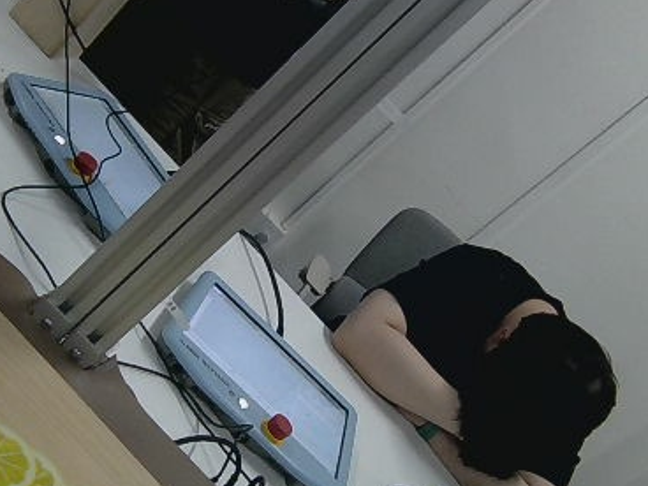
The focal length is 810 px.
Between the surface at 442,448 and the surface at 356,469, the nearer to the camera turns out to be the surface at 356,469.
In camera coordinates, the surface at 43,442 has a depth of 1.7 ft.
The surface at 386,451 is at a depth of 4.0 ft.
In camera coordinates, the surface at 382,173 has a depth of 8.3 ft.
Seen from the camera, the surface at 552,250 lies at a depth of 8.1 ft.
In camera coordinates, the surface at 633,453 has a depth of 8.5 ft.
